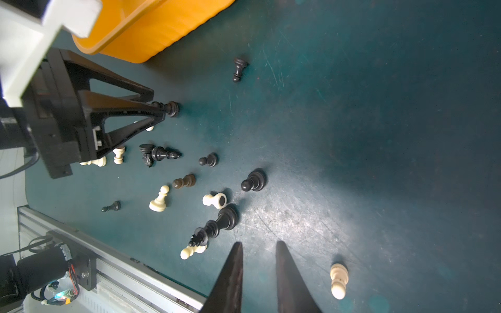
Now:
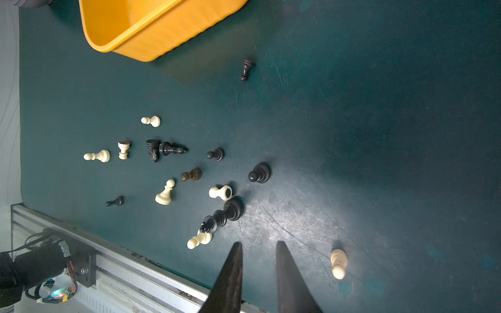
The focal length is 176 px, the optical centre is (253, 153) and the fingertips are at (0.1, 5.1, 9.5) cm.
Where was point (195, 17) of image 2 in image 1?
[184, 13]
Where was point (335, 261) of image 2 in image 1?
[335, 278]
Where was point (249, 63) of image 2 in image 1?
[242, 63]
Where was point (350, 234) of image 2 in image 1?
[352, 248]
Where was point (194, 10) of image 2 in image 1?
[182, 6]
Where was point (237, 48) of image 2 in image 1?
[230, 46]
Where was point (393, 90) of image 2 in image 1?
[399, 90]
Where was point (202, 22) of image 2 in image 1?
[193, 18]
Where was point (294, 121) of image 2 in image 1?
[291, 124]
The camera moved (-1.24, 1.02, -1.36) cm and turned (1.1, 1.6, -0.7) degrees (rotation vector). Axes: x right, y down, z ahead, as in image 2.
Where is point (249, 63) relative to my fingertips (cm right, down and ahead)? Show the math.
In image 1: (242, 63)
Lens distortion: small
With the camera's turn undone = (242, 63) rotated by (-1.1, -1.6, 0.7) degrees = (238, 67)
Parallax in x = 238 − 249 = -11 px
Pixels from centre = 238 − 253 = -15 px
Depth = (focal length × move right − pixels from centre × move ahead) / parallax = (176 × (-1.24) − (-15) × (-1.36)) / (-11) = (-218.24 − 20.4) / (-11) = -238.64 / (-11) = 21.7 cm
Right of the camera ≈ -0.5 cm
Down from the camera ≈ -10.3 cm
From the fingertips = (right, down, depth) − fingertips = (-0.5, -10.3, 21.7) − (0.1, 5.1, 9.5) = (-0.6, -15.4, 12.2) cm
Would closing now pinch that exact spot? no
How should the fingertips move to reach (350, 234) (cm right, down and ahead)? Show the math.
In image 1: (352, 248)
Lens distortion: small
With the camera's turn undone = (352, 248) rotated by (-1.1, -1.6, 0.7) degrees = (345, 252)
Parallax in y = 252 − 234 = 18 px
Pixels from centre = 252 − 153 = 99 px
Depth = (focal length × move down − pixels from centre × move ahead) / parallax = (176 × 1.02 − 99 × (-1.36)) / 18 = (179.52 − (-134.64)) / 18 = 314.16 / 18 = 17.5 cm
Right of the camera ≈ 9.7 cm
Down from the camera ≈ 7.5 cm
From the fingertips = (right, down, depth) − fingertips = (9.7, 7.5, 17.5) − (0.1, 5.1, 9.5) = (9.6, 2.4, 8.0) cm
Would closing now pinch that exact spot? no
